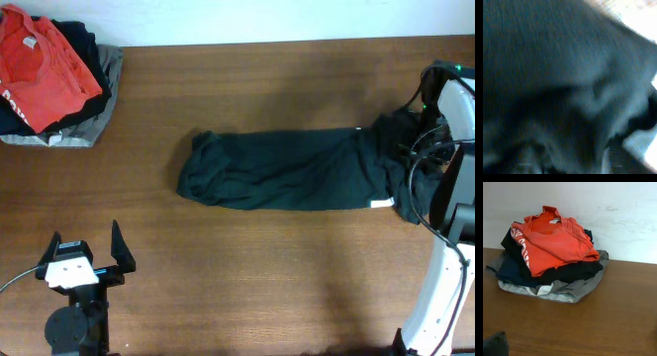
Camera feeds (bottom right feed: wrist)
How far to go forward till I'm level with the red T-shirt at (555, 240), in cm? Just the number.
32.1
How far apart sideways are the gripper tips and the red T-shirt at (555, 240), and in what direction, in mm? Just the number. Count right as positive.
-86
